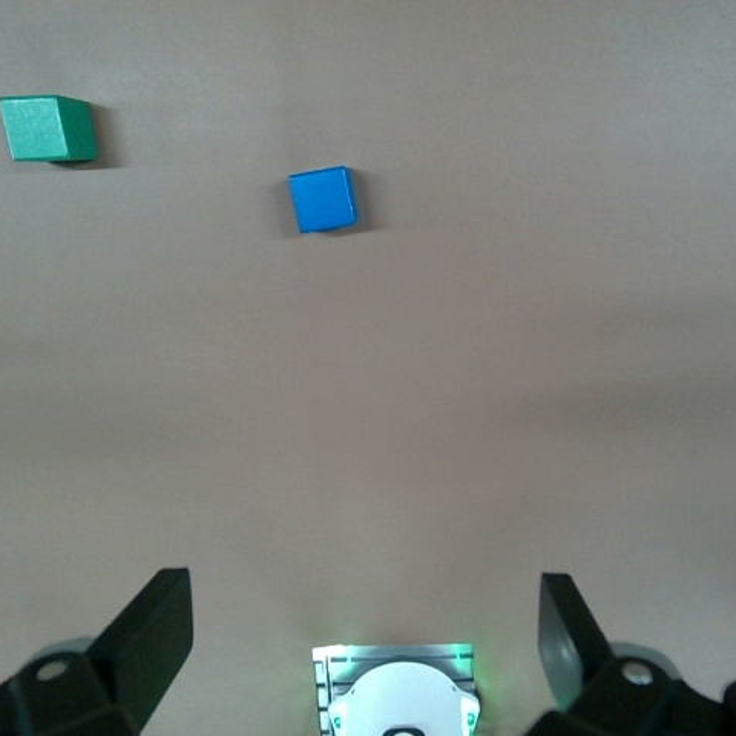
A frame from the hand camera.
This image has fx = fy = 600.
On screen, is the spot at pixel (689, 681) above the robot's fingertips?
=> no
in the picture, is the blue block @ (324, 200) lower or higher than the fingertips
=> higher
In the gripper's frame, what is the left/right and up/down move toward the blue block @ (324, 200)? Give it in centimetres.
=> left 6.2 centimetres, up 16.6 centimetres
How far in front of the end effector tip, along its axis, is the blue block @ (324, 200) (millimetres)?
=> 377 millimetres
